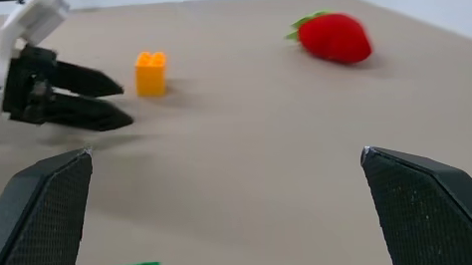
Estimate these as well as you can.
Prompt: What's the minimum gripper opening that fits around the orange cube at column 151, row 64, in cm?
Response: Approximately 2.9 cm.

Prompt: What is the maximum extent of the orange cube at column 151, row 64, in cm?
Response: Approximately 4.6 cm.

